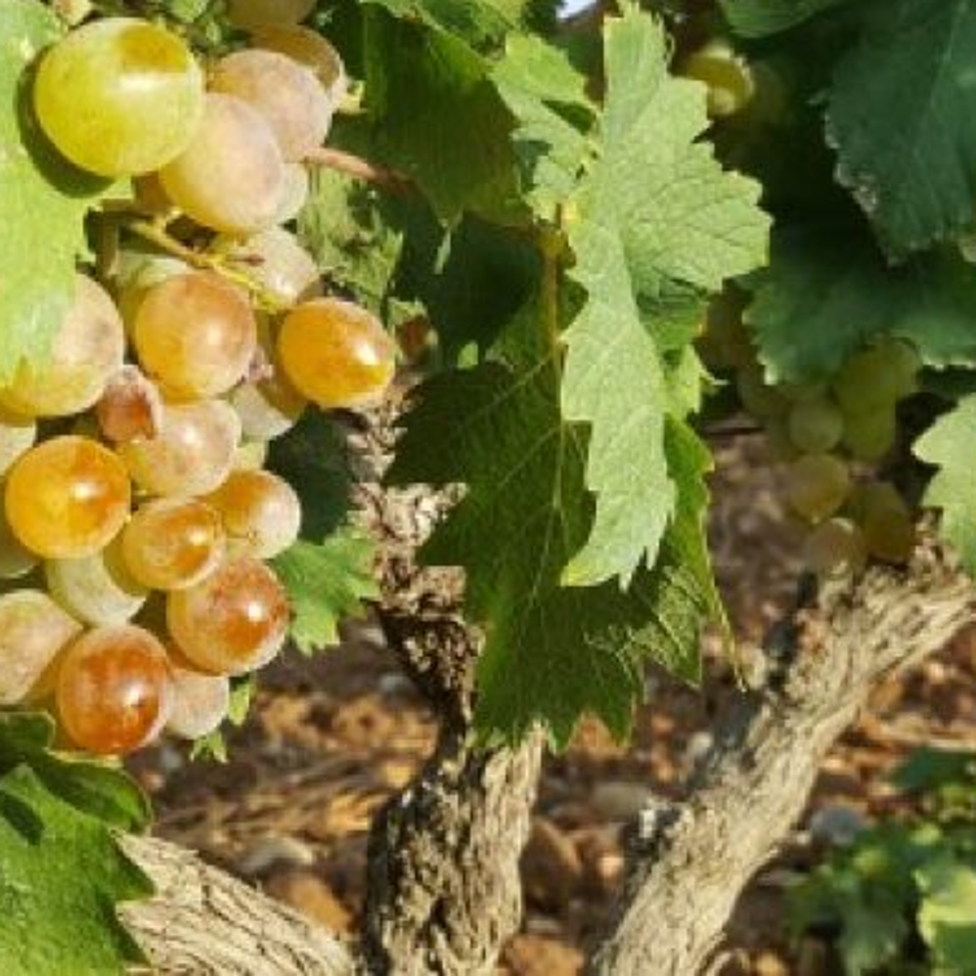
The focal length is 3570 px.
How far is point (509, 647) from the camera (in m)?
0.594
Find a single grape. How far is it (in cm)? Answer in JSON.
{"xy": [119, 96], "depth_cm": 47.2}
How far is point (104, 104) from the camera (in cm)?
47.2
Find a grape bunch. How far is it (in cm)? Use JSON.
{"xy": [154, 376], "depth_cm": 50.9}
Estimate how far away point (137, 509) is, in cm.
52.2
